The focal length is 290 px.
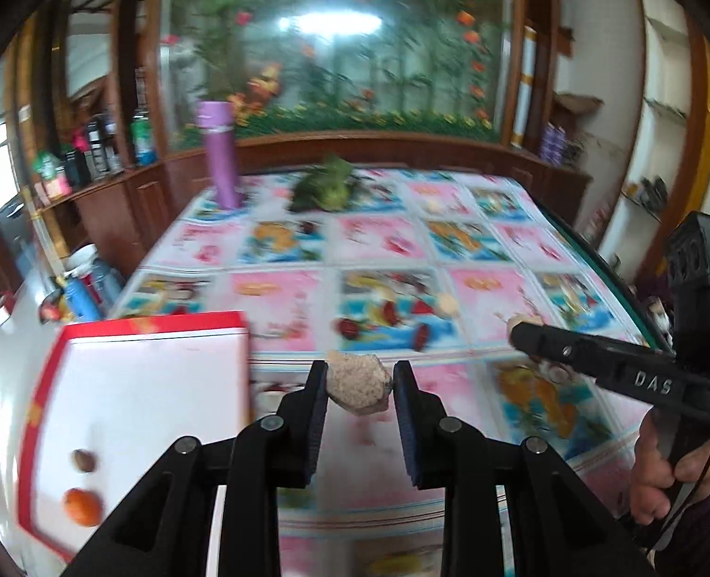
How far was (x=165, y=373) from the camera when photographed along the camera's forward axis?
0.764ft

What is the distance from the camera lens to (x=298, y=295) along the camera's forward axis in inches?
13.25

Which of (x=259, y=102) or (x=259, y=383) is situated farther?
(x=259, y=102)

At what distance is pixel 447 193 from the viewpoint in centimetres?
57.9

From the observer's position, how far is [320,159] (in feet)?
4.105

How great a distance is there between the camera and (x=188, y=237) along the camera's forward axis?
0.439 m

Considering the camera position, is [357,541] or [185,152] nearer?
[357,541]

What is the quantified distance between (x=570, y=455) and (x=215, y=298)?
0.426 meters

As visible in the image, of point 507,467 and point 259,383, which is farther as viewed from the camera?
point 259,383

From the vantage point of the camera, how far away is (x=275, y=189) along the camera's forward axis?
0.592 m

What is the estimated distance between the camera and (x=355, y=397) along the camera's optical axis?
4.16 inches

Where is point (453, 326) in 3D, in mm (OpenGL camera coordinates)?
(109, -41, -303)

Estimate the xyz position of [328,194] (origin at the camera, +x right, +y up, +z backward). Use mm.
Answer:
(-44, 160, -472)

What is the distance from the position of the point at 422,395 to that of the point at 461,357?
0.654ft

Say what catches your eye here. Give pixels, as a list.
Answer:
- large glass panel [334,58]

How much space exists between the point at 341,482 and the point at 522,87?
1765 mm

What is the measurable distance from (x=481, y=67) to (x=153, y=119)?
1674 mm

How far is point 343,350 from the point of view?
278mm
